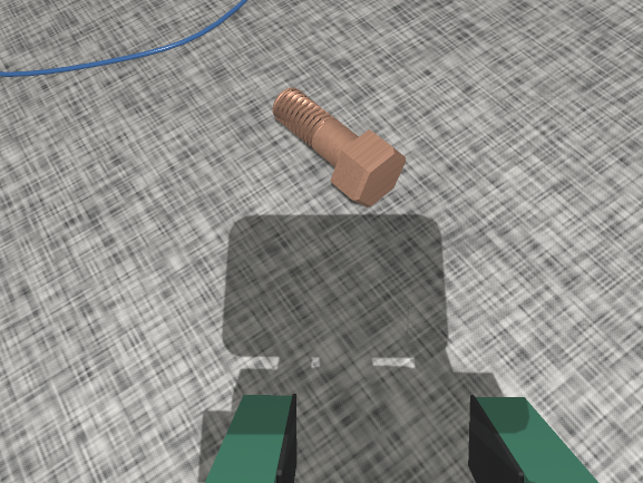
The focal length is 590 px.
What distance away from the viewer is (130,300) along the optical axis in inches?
11.01

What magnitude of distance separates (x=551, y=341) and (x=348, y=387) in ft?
0.291

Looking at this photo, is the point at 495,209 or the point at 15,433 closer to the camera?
the point at 15,433

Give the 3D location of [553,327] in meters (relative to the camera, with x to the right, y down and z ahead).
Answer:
(0.100, 0.037, 0.252)

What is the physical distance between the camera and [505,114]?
12.42 inches

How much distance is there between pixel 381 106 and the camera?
327mm

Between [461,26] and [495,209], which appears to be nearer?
[495,209]

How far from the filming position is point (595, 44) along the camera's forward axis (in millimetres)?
336

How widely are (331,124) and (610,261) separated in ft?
0.478

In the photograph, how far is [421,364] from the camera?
0.249 metres

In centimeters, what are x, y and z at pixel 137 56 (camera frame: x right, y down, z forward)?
(-11.4, -11.5, 36.6)

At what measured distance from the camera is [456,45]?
347 mm

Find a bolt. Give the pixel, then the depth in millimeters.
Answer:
[350,153], 272 millimeters

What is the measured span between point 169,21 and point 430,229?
228 millimetres

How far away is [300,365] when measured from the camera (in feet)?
0.836

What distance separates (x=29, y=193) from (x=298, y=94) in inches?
6.12

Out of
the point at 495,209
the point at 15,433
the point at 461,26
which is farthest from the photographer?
the point at 461,26

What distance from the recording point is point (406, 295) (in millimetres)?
267
